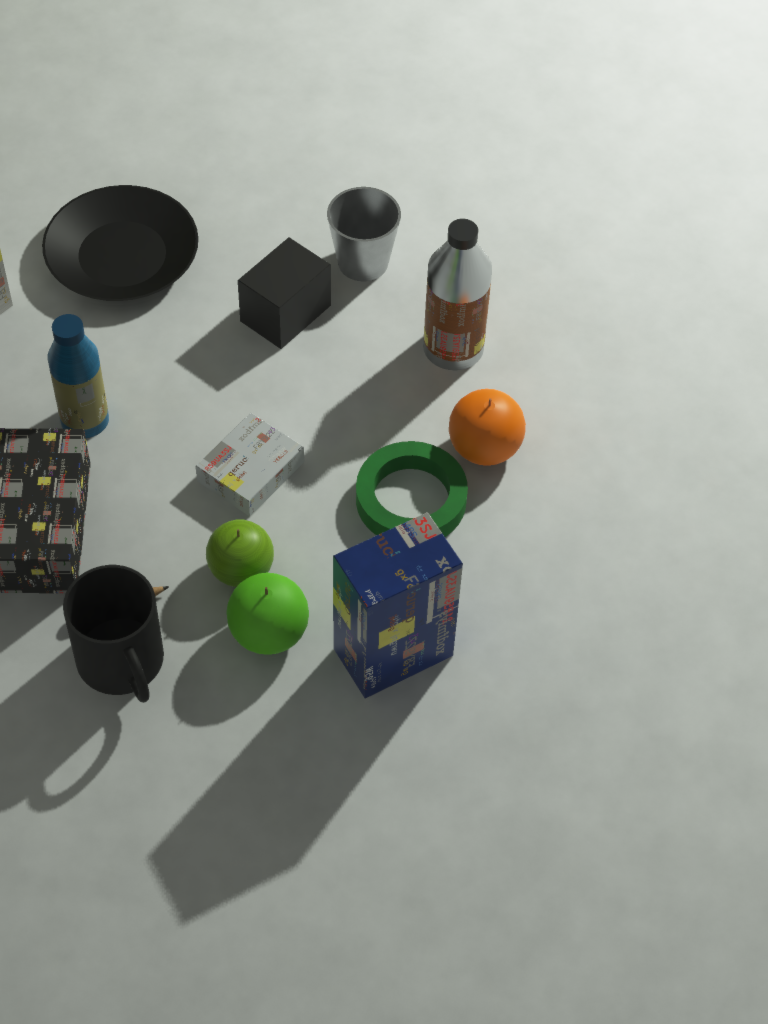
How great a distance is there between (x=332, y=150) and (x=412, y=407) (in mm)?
380

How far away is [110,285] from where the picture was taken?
1992 millimetres

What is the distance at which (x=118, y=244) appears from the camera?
6.645 ft

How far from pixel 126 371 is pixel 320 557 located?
309 millimetres

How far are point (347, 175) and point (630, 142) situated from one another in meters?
0.333

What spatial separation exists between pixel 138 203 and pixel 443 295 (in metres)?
0.407

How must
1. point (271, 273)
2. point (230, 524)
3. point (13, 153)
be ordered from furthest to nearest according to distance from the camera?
point (13, 153), point (271, 273), point (230, 524)

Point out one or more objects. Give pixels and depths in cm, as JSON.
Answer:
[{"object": "mug", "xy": [114, 616], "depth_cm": 175.4}, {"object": "plate", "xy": [120, 243], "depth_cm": 202.6}]

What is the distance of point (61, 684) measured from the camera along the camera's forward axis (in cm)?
172.2

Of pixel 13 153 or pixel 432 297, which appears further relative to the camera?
pixel 13 153

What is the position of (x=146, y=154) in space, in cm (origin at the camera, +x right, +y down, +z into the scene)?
(-27.2, -41.0, 210.9)

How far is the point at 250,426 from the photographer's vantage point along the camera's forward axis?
1.861m

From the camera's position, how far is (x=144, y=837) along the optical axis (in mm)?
1638

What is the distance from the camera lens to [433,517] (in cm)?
180.8

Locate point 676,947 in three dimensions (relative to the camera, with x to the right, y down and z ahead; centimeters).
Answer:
(25.3, 37.7, 159.1)

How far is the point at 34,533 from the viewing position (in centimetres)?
174.4

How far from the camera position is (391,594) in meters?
1.592

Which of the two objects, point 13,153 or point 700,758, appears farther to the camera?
point 13,153
